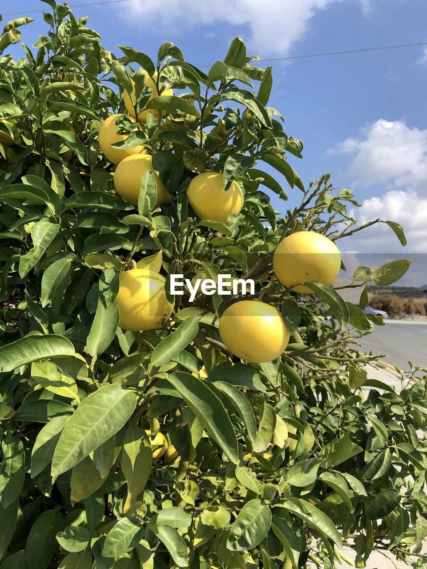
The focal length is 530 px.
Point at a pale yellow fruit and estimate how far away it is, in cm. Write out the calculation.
Position in the image: (253, 331)
Endpoints: (222, 315), (285, 347)
Span in the image = sqrt((285 - 222)^2 + (347 - 315)^2) = 71 px
Physical span ≈ 10.5 cm
Depth = focal length * physical span / span in the image = 530 * 10.5 / 71 = 78.4 cm
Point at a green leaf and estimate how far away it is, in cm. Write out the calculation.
Position in the image: (91, 426)
Endpoints: (52, 474), (126, 389)
Span in the image = sqrt((126 - 52)^2 + (474 - 389)^2) = 113 px
Physical span ≈ 13.7 cm
Depth = focal length * physical span / span in the image = 530 * 13.7 / 113 = 64.3 cm
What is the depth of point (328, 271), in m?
0.80
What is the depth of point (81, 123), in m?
1.14
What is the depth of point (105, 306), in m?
0.78
